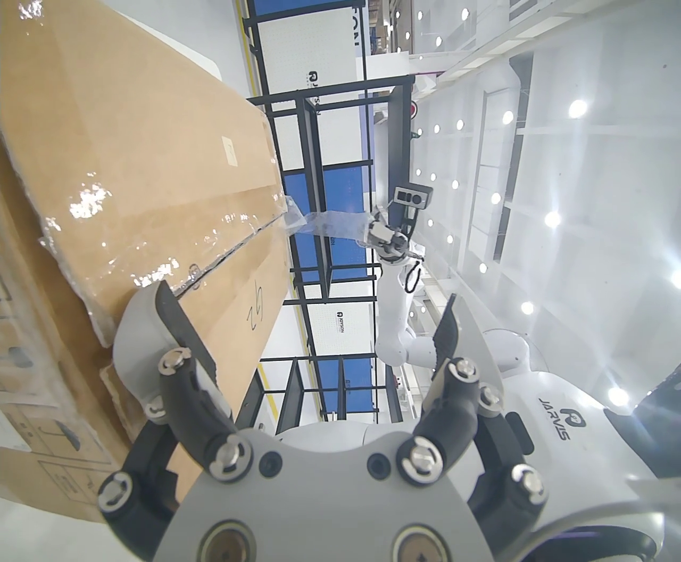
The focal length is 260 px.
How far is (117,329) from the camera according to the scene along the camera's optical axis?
84 mm

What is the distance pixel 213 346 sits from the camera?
15.8cm

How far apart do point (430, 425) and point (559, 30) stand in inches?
223.19

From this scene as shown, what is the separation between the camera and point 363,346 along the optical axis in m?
3.685

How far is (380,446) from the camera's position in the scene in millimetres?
61

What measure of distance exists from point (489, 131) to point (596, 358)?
13.470 feet

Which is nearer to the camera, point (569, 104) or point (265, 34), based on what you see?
point (265, 34)

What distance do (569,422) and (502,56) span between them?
587.7 cm

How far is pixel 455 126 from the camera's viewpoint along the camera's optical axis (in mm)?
5196

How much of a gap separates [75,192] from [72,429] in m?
0.087

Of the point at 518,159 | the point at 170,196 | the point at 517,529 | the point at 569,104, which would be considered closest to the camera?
the point at 517,529

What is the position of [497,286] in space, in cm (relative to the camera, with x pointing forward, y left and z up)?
(478.8, -329.8, -2.5)

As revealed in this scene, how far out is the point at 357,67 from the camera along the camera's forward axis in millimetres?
2360

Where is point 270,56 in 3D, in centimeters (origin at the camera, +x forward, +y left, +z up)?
(233.8, 53.6, 220.3)

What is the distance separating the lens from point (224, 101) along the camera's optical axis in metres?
0.189

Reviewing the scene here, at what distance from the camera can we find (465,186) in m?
5.234

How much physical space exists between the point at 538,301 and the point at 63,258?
17.089 feet

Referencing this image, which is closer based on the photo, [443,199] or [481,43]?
[481,43]

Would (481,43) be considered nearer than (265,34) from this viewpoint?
No

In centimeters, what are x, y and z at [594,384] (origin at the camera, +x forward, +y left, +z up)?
(301.8, -347.2, -128.0)

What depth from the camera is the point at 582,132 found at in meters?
3.176

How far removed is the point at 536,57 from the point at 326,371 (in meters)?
5.844

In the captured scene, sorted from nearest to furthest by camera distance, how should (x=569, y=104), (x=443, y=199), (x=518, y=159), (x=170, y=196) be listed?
(x=170, y=196), (x=569, y=104), (x=518, y=159), (x=443, y=199)
